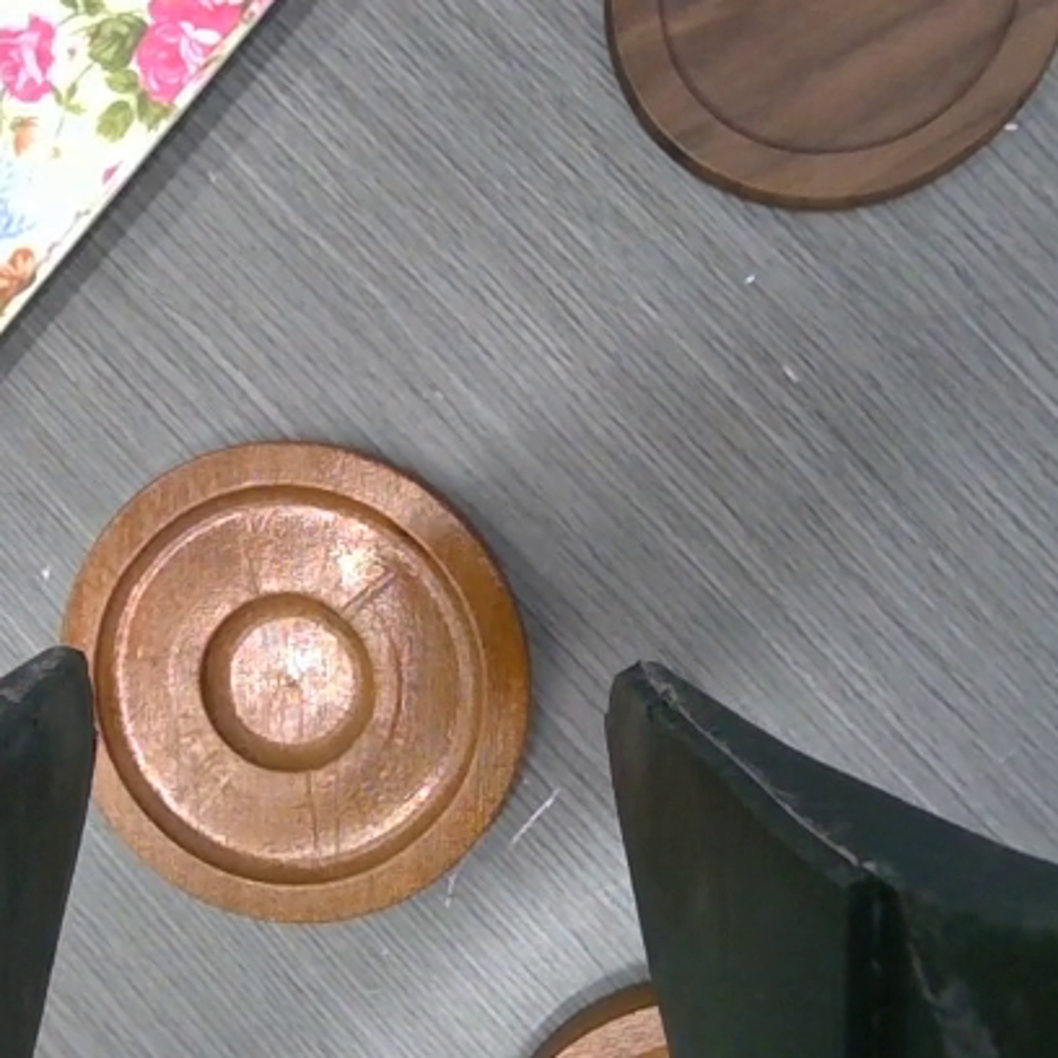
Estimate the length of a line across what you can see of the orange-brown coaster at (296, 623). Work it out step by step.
Actual span ≈ 10.8 cm
Edges: (257, 443), (348, 917)
Apparent span = √((348 − 257)² + (917 − 443)²) = 483 px
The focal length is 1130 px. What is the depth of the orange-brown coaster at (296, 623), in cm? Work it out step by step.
Depth = focal length × actual span ÷ apparent span = 1130 × 10.8 ÷ 483 = 25.3 cm
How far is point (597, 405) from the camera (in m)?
0.24
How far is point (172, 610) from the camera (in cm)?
25.8
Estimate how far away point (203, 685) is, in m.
0.26
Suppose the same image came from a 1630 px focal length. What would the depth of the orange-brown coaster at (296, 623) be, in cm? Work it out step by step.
Depth = focal length × actual span ÷ apparent span = 1630 × 10.8 ÷ 483 = 36.4 cm
